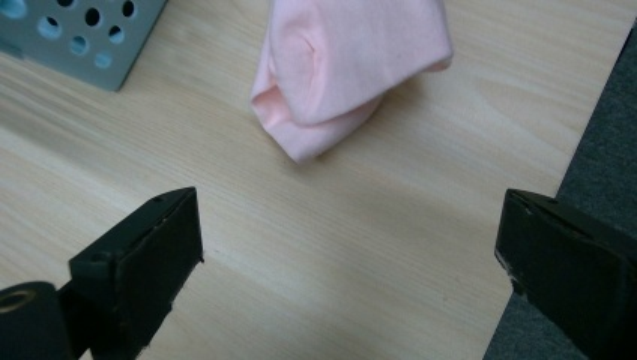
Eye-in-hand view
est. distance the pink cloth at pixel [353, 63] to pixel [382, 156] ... 5.7 cm
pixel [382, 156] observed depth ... 17.4 cm
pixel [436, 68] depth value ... 13.3 cm
